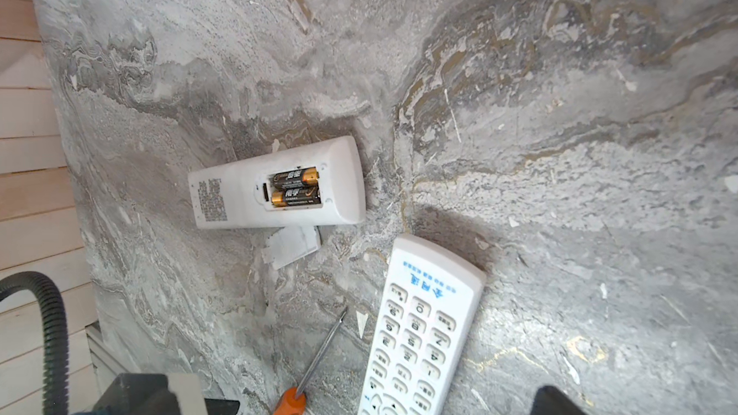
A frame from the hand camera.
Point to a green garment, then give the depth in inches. The camera can't see the green garment from here.
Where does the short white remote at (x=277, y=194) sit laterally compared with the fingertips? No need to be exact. Left by 2 inches.
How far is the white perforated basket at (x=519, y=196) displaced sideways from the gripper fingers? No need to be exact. I can't tell, because I don't see any white perforated basket.
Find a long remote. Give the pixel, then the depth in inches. (x=415, y=378), 8 inches
